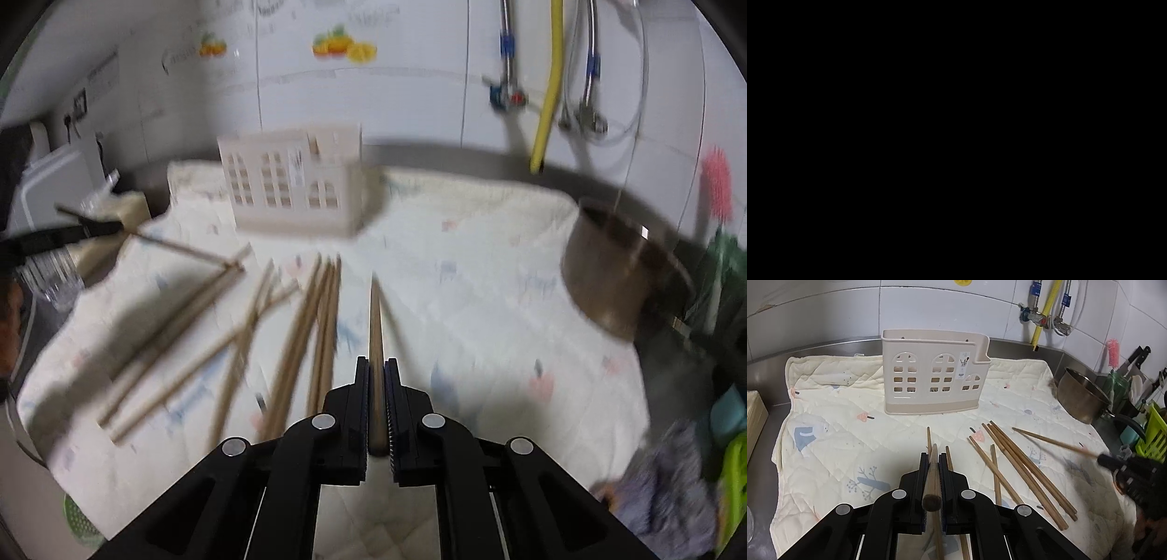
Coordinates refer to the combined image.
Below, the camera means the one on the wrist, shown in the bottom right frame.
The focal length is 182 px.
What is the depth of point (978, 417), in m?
0.353
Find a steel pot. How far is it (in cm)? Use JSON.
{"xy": [1079, 396], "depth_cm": 35.7}
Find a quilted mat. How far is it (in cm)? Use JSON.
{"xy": [838, 434], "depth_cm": 27.1}
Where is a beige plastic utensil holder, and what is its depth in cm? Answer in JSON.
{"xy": [932, 372], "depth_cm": 28.8}
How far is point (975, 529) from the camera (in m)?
0.063
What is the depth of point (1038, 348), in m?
0.479
